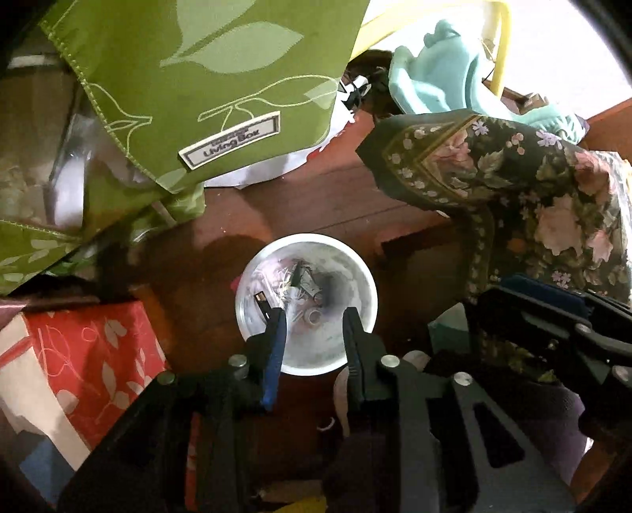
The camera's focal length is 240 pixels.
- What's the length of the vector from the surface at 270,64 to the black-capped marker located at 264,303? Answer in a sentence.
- The real-world distance between the surface at 270,64 and the black-capped marker located at 264,303 is approximately 41.4 centimetres.
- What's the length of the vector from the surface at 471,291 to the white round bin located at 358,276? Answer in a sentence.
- The real-world distance between the surface at 471,291 and the white round bin located at 358,276 is approximately 15.8 centimetres.
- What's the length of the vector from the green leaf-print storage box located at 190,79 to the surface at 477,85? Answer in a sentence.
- The real-world distance between the green leaf-print storage box located at 190,79 and the surface at 477,85 is approximately 65.6 centimetres.
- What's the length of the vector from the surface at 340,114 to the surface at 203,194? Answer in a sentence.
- The real-world distance between the surface at 340,114 and the surface at 203,194 is approximately 30.6 centimetres.
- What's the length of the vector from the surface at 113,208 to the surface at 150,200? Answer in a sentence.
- The real-world distance between the surface at 113,208 and the surface at 150,200 is approximately 3.5 centimetres.
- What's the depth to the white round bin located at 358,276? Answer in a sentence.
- The z-distance from the camera to the white round bin located at 358,276 is 33.4 centimetres.
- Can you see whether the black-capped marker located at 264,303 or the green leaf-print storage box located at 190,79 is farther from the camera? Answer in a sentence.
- Of the black-capped marker located at 264,303 and the green leaf-print storage box located at 190,79, the more remote from the camera is the black-capped marker.
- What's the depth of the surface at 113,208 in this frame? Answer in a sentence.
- The estimated depth of the surface at 113,208 from the camera is 13.6 centimetres.
